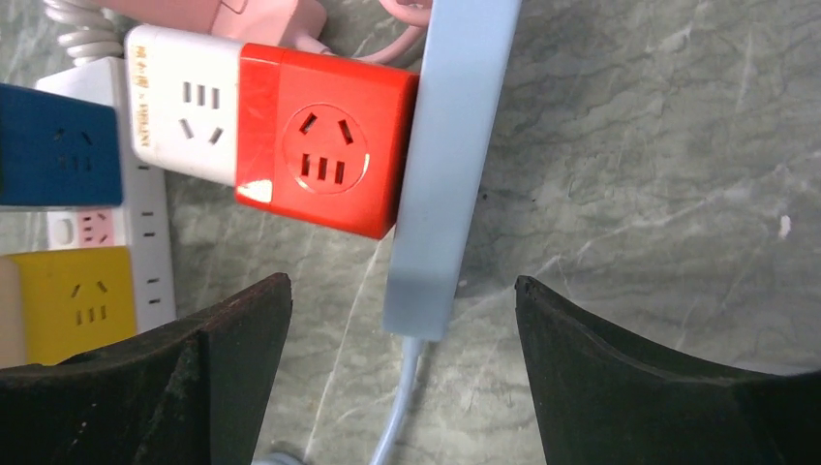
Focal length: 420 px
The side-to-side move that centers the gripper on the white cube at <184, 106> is 9 centimetres left.
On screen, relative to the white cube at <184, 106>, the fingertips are lower.
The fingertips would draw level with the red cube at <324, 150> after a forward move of 3 centimetres.
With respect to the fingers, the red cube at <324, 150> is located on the left.
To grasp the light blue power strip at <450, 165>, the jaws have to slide right.
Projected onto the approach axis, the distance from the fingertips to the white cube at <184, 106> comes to 6 centimetres.
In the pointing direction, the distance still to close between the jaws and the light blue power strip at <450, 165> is 3 centimetres.
